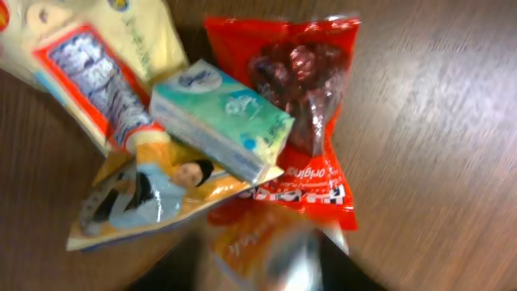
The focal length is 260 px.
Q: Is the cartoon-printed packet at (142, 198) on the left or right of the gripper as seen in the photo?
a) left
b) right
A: a
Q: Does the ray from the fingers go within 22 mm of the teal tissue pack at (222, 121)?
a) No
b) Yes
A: a
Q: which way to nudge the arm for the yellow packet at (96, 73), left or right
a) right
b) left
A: b
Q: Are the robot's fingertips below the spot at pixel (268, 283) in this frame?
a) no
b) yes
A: a
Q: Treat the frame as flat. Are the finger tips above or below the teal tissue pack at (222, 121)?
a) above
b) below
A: b
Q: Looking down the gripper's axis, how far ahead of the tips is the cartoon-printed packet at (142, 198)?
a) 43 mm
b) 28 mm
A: b
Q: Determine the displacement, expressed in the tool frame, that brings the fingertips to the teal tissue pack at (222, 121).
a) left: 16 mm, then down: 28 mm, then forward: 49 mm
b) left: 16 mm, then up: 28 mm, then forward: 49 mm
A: b
